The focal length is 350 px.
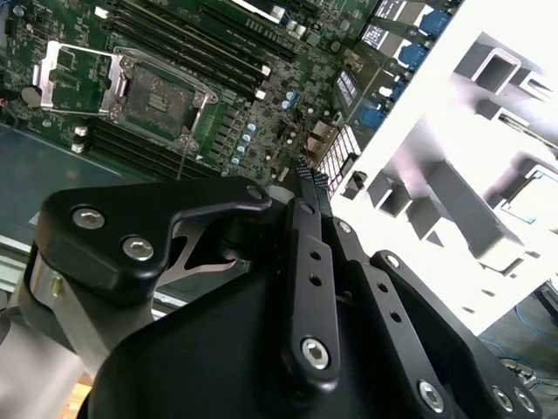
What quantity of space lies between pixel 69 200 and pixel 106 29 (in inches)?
11.72

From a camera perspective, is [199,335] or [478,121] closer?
[199,335]

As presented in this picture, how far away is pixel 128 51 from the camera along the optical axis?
313 millimetres

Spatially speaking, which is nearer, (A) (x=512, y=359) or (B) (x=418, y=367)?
(B) (x=418, y=367)

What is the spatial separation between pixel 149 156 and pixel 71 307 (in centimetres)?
32.0

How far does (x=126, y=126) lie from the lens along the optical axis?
0.350 m

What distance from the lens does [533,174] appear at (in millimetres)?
367

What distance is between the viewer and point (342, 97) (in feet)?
0.895

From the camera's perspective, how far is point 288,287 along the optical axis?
0.078 meters

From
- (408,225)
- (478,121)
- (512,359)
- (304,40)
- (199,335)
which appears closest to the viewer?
(199,335)

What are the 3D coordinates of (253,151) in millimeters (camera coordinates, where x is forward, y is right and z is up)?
(362, -25, 59)

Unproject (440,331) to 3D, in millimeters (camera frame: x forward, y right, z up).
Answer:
(94, 45, -34)

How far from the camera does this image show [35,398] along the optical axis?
364 mm

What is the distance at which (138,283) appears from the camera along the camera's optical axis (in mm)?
68

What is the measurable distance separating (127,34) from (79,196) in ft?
0.943

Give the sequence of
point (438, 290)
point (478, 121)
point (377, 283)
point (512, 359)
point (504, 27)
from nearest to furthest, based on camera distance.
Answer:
point (377, 283)
point (504, 27)
point (478, 121)
point (438, 290)
point (512, 359)

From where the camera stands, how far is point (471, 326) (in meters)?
0.523

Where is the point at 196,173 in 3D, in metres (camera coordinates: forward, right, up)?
(0.376, -0.088, 0.037)

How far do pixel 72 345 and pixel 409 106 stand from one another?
0.180 m

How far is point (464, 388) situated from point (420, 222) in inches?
13.40

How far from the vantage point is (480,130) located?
357 mm

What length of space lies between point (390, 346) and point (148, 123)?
33.5 cm

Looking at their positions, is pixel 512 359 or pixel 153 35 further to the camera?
pixel 512 359
